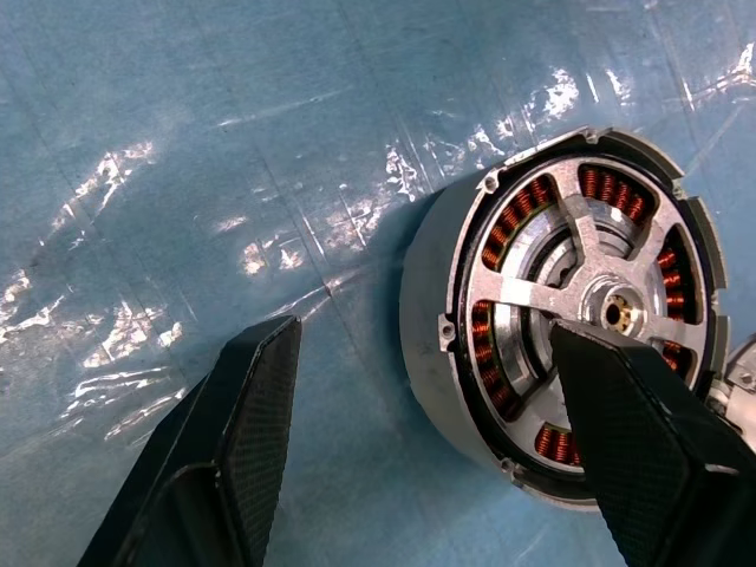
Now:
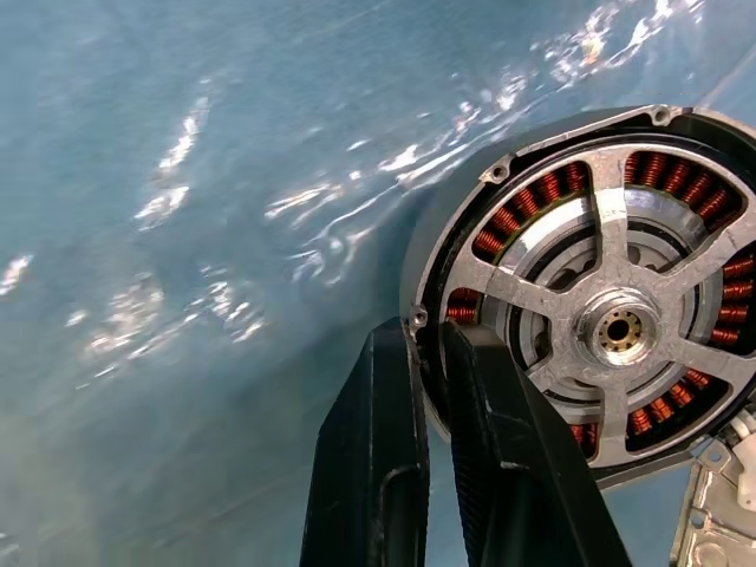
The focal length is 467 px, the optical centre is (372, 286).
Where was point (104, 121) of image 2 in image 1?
out of view
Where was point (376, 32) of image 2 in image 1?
[303, 121]
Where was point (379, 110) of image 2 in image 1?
[298, 203]
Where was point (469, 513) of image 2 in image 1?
on the gripper
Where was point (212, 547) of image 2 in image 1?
out of view
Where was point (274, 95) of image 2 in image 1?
[179, 175]
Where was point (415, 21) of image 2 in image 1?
[346, 115]
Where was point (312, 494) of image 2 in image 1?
on the gripper
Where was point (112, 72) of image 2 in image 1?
out of view
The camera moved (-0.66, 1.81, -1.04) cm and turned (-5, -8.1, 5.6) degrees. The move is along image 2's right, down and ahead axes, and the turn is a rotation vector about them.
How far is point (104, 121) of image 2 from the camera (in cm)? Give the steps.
Match in image 1: out of view, so can't triangulate
Depth ≈ 10.7 cm
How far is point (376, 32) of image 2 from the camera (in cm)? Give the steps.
Match in image 1: (303, 121)
Lens distortion: small
Without the rotation = (303, 121) rotated by (5, 8.1, -5.6) degrees = (350, 81)
Disparity in y = 81 - 32 = 49 px
Pixels from centre = 81 - 286 = -205 px
Depth = (focal length * move down - pixels from centre * move ahead) / disparity = (467 * 1.81 - (-205) * (-1.04)) / 49 = (845.27 - 213.2) / 49 = 632.07 / 49 = 12.9 cm
